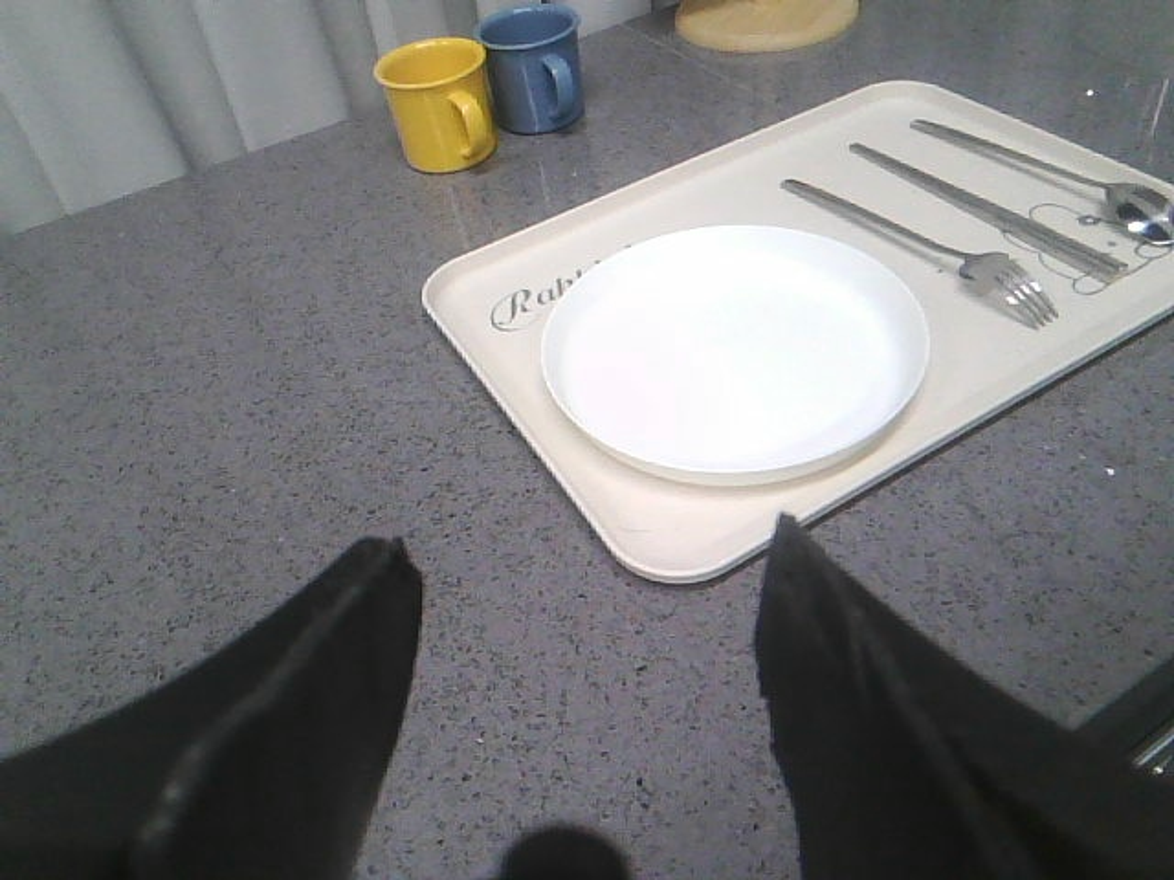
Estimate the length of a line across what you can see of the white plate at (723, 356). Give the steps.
Real size ~ 18.1 cm
Edges: (542, 355), (927, 355)
Size in the image = 927 - 542 = 385 px
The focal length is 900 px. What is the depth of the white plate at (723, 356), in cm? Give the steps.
Distance = focal length * real size / size in the image = 900 * 18.1 / 385 = 42.3 cm
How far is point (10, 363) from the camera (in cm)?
52.5
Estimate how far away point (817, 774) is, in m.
0.097
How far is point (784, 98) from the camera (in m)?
0.641
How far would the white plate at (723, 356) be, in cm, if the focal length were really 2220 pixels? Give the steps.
Distance = focal length * real size / size in the image = 2220 * 18.1 / 385 = 104.4 cm
